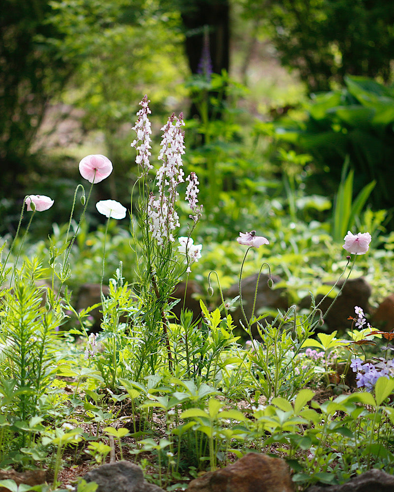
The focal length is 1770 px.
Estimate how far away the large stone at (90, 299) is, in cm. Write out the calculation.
Edge pixels: (100, 284), (90, 331)
True span ≈ 11.4 cm
Span in the image = √((100 − 90)² + (331 − 284)²) = 48 px
Distance from the camera = focal length × true span / span in the image = 1770 × 11.4 / 48 = 420.4 cm
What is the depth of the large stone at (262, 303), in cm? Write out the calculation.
Edge pixels: (231, 315), (285, 292)
True span ≈ 13.4 cm
Span in the image = √((285 − 231)² + (315 − 292)²) = 59 px
Distance from the camera = focal length × true span / span in the image = 1770 × 13.4 / 59 = 402.0 cm
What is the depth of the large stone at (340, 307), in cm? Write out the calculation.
Edge pixels: (299, 307), (365, 281)
True span ≈ 15.7 cm
Span in the image = √((365 − 299)² + (307 − 281)²) = 71 px
Distance from the camera = focal length × true span / span in the image = 1770 × 15.7 / 71 = 391.4 cm
